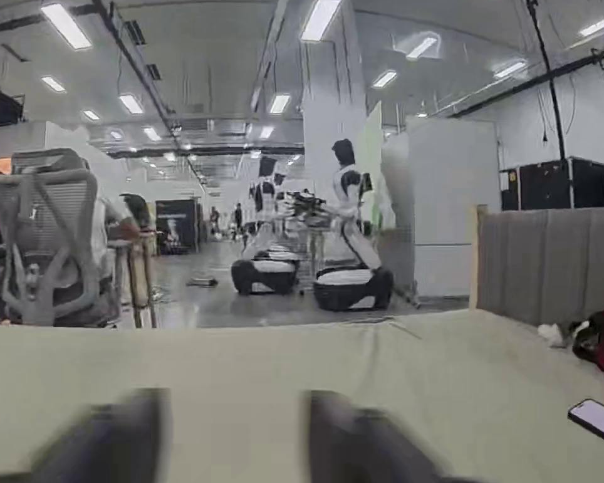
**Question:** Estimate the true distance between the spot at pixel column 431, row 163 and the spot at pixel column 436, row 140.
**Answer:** Approximately 0.7 ft

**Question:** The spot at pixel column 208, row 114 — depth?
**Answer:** Approximately 25.7 ft

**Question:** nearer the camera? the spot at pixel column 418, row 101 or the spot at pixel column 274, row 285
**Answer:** The spot at pixel column 274, row 285

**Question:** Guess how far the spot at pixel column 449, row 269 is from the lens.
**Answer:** Approximately 10.8 ft

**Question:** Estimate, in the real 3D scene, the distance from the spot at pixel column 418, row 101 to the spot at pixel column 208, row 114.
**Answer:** Approximately 15.7 ft

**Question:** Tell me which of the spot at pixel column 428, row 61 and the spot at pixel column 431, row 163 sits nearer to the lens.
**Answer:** The spot at pixel column 431, row 163

